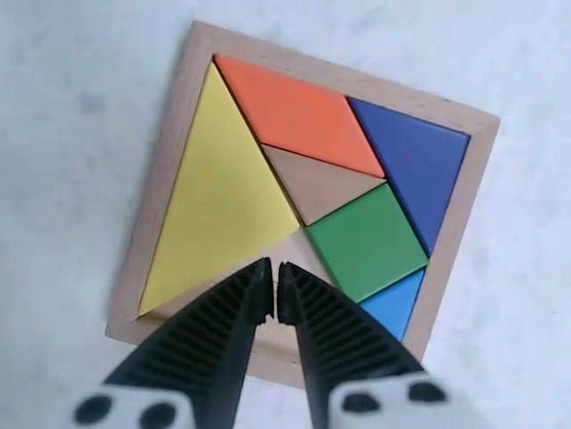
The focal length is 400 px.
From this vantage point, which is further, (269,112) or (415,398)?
(269,112)

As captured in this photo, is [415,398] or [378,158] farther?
[378,158]

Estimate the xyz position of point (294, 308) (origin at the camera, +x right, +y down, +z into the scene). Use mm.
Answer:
(1, 26, 110)

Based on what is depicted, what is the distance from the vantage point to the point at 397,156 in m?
0.155

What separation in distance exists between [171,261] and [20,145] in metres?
0.075

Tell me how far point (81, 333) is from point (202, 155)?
0.280 ft

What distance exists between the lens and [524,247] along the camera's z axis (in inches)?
6.53

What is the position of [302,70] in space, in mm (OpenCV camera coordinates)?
(4, -54, 152)

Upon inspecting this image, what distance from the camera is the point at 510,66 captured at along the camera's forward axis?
0.526 ft

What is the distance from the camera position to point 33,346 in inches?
6.28

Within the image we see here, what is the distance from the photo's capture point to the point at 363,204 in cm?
15.5

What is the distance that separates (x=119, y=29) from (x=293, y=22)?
0.067 metres

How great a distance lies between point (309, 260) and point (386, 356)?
0.075 meters

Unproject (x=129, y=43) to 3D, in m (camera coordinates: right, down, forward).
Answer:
(-0.063, -0.066, 0.156)

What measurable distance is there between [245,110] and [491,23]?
10.3 cm

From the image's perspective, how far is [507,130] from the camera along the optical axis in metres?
0.162

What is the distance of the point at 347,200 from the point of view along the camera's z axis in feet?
0.508

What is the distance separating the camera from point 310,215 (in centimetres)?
15.4

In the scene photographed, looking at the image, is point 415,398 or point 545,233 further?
point 545,233

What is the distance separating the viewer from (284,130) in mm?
152

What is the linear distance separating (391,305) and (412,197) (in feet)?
0.140
